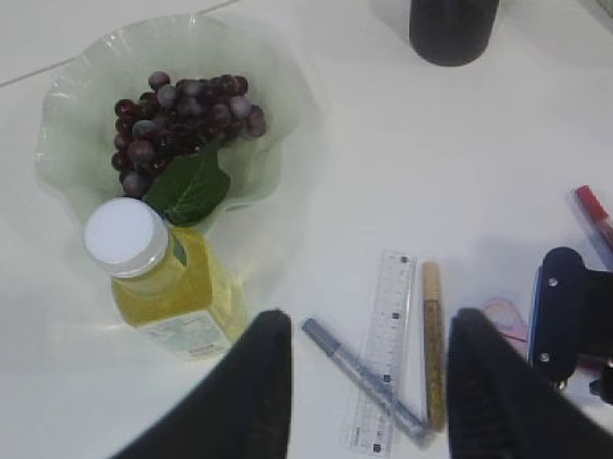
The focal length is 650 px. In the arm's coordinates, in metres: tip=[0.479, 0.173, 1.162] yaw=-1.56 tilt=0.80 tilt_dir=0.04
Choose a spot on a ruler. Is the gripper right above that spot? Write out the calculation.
Ruler: at (383, 351)
Going straight down, the gripper lands at: (373, 453)
Offset right in the picture ≈ 0.007 m
Offset up in the picture ≈ 0.074 m
Picture right, in the arm's axes = (cos(yaw), sin(yaw)) = (cos(-1.56), sin(-1.56)) = (0.011, -1.000)
Picture up, in the arm's axes = (-sin(yaw), cos(yaw)) = (1.000, 0.011)
Move = offset right * picture right + offset up * picture up = 0.007 * (0.011, -1.000) + 0.074 * (1.000, 0.011) = (0.074, -0.006) m
Target = tip + move = (0.479, 0.173) + (0.074, -0.006) = (0.553, 0.167) m
Distance to move = sqrt(0.074^2 + (-0.006)^2) = 0.074 m
Lined up (within 0.02 m)? 0.074 >= 0.02, so no
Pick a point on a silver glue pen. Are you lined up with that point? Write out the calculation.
Silver glue pen: at (356, 365)
Going straight down, the gripper lands at: (373, 453)
Offset right in the picture ≈ -0.013 m
Offset up in the picture ≈ 0.062 m
Picture right, in the arm's axes = (cos(yaw), sin(yaw)) = (cos(-1.56), sin(-1.56)) = (0.011, -1.000)
Picture up, in the arm's axes = (-sin(yaw), cos(yaw)) = (1.000, 0.011)
Move = offset right * picture right + offset up * picture up = -0.013 * (0.011, -1.000) + 0.062 * (1.000, 0.011) = (0.062, 0.014) m
Target = tip + move = (0.479, 0.173) + (0.062, 0.014) = (0.541, 0.187) m
Distance to move = sqrt(0.062^2 + 0.014^2) = 0.064 m
Lined up (within 0.02 m)? 0.064 >= 0.02, so no
